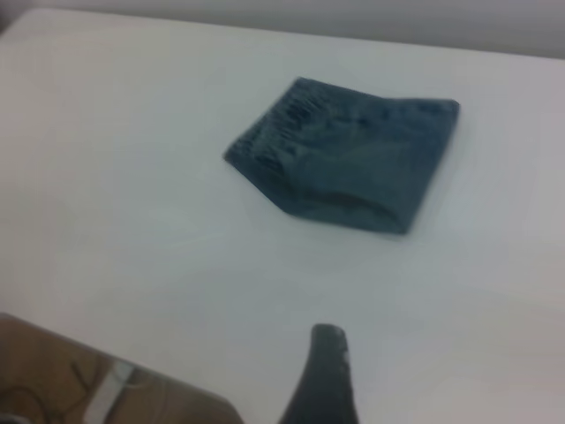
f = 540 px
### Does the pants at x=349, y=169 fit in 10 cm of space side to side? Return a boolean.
False

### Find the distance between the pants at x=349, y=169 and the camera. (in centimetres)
About 63.1 cm

